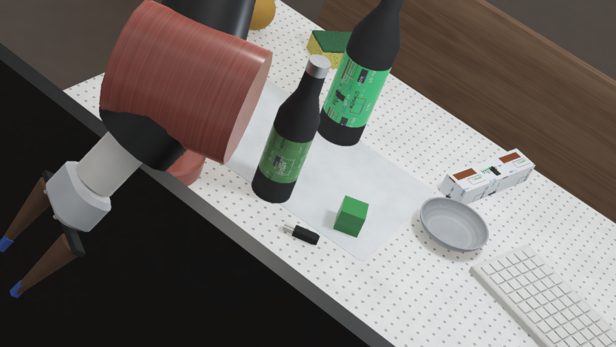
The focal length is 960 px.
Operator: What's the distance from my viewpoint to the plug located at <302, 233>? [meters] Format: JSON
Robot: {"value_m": 1.33}
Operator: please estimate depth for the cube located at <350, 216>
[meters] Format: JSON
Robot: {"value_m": 1.35}
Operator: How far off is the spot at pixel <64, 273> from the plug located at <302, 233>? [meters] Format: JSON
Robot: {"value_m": 0.35}
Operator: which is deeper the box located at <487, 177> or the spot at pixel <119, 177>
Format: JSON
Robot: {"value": "box located at <487, 177>"}
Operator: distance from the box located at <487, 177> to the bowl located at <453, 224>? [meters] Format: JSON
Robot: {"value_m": 0.12}
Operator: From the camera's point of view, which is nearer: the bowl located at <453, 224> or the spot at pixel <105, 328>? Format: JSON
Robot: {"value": "spot at pixel <105, 328>"}
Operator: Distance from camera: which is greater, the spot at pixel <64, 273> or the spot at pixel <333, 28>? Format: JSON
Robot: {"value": "spot at pixel <333, 28>"}
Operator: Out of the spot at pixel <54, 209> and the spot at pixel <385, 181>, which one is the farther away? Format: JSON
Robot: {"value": "spot at pixel <385, 181>"}
